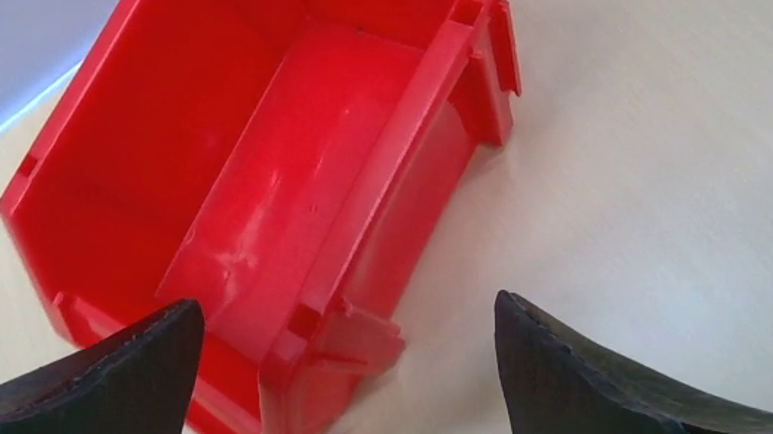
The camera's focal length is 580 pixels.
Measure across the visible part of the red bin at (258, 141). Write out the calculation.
True span ≈ 12.7 cm
Edges: (107, 25), (436, 221)
Apparent span = √((436 - 107)² + (221 - 25)²) = 383 px
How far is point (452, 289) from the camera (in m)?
0.208
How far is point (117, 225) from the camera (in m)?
0.209
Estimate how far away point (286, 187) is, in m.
0.237
